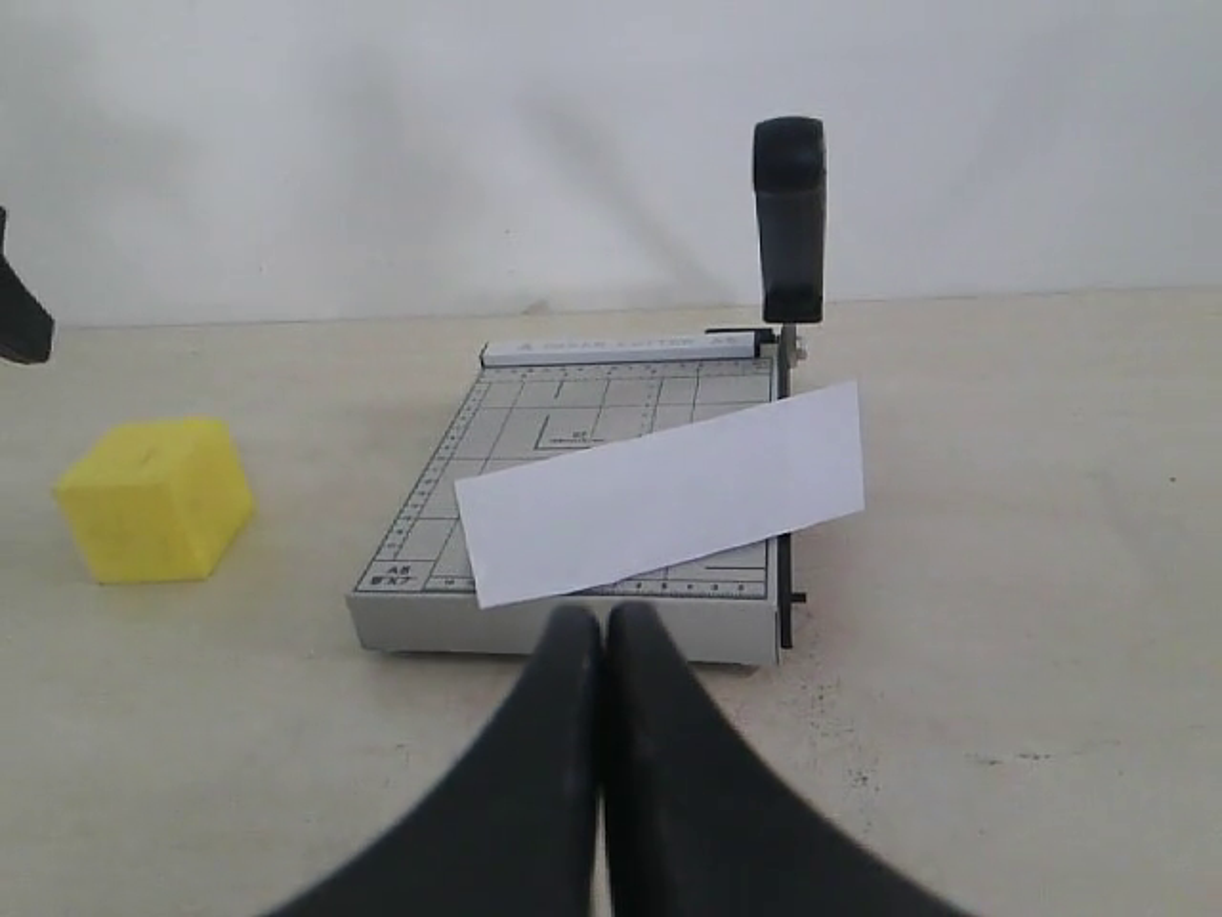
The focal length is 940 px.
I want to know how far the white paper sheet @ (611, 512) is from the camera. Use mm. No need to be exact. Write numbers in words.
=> Four hundred seventeen millimetres.
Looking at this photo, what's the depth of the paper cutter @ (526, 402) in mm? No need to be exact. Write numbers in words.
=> Five hundred twenty millimetres.
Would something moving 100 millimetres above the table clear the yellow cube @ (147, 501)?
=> Yes.
